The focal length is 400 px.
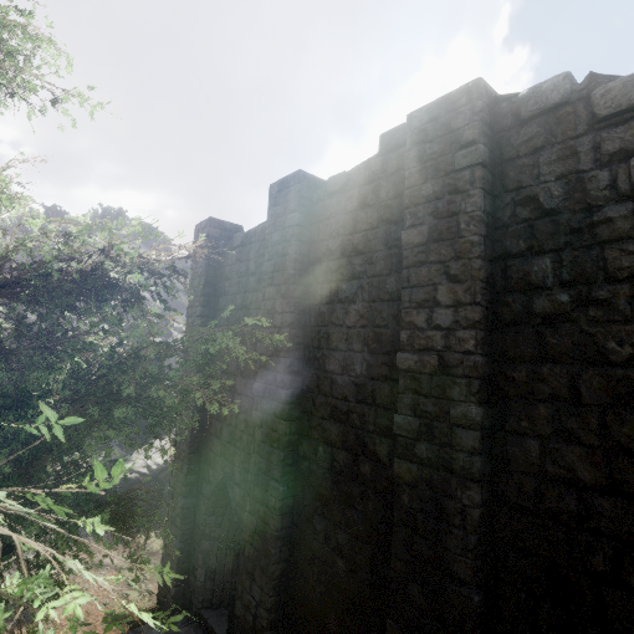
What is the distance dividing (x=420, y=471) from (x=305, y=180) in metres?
6.66

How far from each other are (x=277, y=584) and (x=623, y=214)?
880 centimetres

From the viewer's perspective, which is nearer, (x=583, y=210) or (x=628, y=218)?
(x=628, y=218)

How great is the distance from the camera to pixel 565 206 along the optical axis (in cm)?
521

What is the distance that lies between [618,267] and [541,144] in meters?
1.99

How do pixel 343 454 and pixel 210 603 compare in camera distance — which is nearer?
pixel 343 454

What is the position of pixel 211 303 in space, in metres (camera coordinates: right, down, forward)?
(-3.45, -0.42, 12.89)

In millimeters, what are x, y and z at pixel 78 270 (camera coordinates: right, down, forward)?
(-2552, -497, 4168)

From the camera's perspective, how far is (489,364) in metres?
5.55

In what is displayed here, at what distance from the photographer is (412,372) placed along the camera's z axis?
6.13 metres

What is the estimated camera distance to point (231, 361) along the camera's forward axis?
11.5m

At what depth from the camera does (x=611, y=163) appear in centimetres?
490

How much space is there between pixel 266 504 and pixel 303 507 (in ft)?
3.00

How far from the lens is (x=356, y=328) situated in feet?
25.4

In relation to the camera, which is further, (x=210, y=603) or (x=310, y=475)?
(x=210, y=603)

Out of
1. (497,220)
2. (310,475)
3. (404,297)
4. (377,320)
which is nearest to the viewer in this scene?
(497,220)

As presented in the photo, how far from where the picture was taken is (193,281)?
13.5m

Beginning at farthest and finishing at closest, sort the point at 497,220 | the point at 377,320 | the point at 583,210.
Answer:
the point at 377,320 → the point at 497,220 → the point at 583,210

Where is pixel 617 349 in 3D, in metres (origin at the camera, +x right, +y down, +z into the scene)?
(3.36, 0.38, 4.61)

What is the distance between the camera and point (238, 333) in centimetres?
1137

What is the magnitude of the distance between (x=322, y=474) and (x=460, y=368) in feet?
12.8

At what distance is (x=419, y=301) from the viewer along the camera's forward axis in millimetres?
6212

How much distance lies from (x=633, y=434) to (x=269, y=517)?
6757 mm
